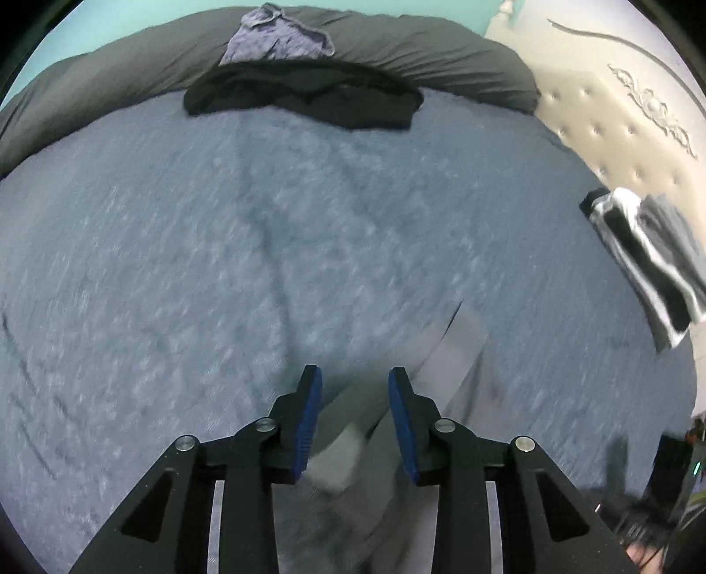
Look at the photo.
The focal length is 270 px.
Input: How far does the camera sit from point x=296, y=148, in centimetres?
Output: Somewhere near 30 centimetres.
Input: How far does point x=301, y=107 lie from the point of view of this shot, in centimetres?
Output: Approximately 35 centimetres.
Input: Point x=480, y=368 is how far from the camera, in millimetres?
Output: Roughly 206 millimetres.
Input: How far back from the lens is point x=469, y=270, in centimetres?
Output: Depth: 25 centimetres.
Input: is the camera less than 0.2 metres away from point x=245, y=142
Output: No.
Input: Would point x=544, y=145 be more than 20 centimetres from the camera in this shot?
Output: Yes.
